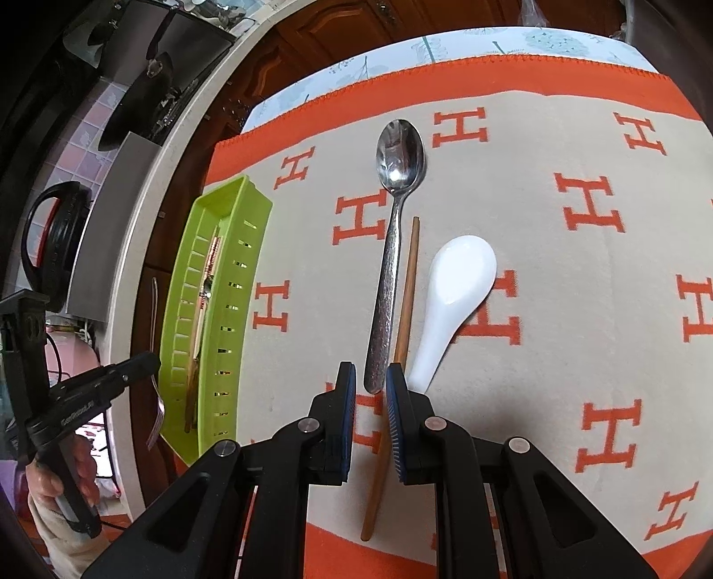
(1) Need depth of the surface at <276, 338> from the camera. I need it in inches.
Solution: 8.8
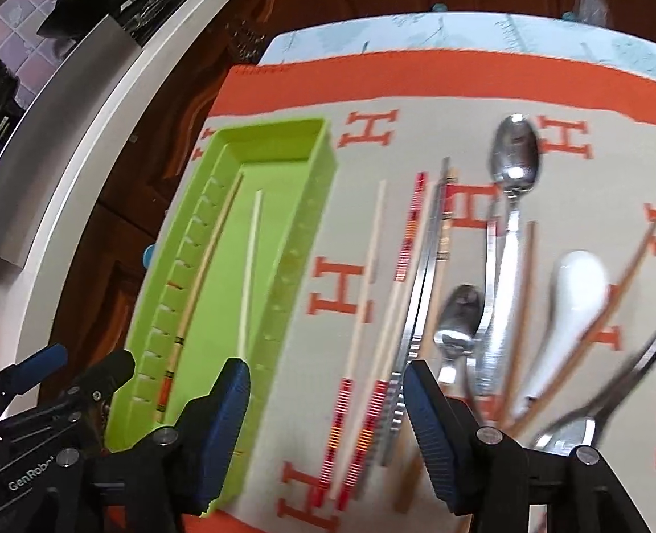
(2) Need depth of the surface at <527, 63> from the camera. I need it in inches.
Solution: 10.6
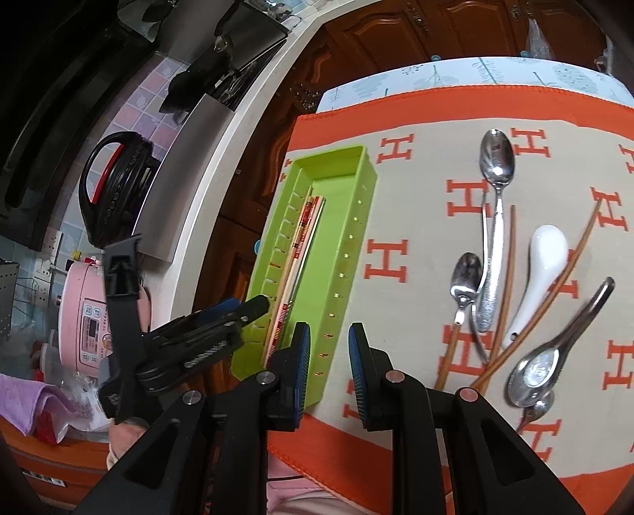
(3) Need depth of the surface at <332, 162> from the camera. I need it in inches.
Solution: 11.5
